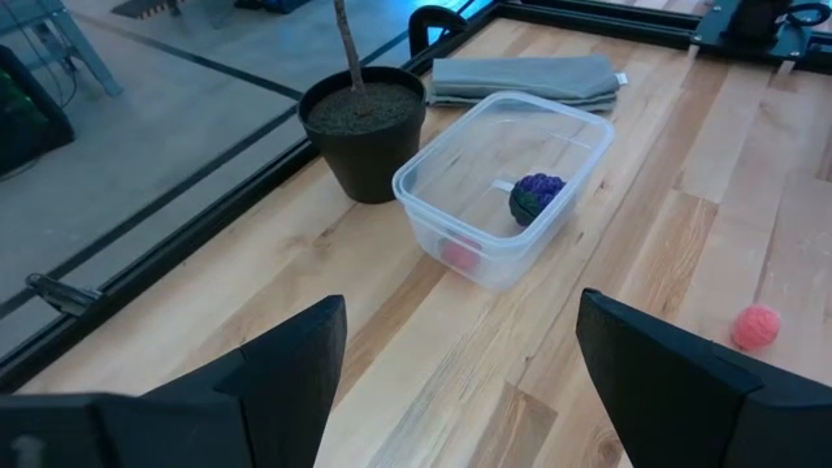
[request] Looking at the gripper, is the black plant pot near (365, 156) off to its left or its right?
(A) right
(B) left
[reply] B
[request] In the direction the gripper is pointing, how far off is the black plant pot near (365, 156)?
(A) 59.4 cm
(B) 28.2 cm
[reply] B
